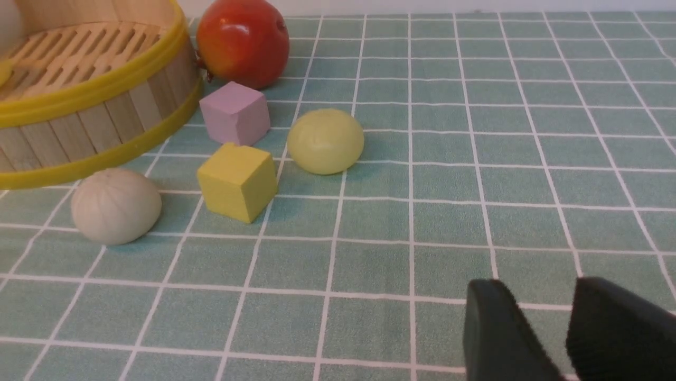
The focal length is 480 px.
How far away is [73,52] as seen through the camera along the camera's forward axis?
43.5 centimetres

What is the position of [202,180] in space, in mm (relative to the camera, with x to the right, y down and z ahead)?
(-92, -12, 304)

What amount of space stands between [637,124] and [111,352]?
39.5 cm

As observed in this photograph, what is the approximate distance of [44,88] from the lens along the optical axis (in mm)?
390

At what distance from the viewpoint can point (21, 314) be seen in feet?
0.890

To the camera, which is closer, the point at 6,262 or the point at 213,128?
the point at 6,262

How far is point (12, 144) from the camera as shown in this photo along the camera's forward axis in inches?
12.68

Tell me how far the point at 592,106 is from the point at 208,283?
1.077 feet

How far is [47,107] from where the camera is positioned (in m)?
0.313

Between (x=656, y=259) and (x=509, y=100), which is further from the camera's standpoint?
(x=509, y=100)

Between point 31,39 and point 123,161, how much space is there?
19.9 centimetres

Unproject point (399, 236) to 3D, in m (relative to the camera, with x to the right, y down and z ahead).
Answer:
(0.032, 0.024, 0.302)

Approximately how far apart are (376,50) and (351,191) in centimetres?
20.3

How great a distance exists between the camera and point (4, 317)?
0.270 m

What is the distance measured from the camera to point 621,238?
294 mm

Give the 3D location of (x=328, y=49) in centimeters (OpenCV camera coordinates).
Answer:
(-2.0, -15.0, 47.9)

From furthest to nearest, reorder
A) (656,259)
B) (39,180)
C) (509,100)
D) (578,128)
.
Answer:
(509,100), (578,128), (39,180), (656,259)

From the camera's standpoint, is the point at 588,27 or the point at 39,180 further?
the point at 588,27

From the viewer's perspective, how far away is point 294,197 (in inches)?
13.03

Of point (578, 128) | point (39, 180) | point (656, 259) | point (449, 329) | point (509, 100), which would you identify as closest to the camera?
point (449, 329)

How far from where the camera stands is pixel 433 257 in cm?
29.0

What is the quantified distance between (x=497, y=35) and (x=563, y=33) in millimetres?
65

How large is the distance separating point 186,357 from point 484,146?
25.0 centimetres
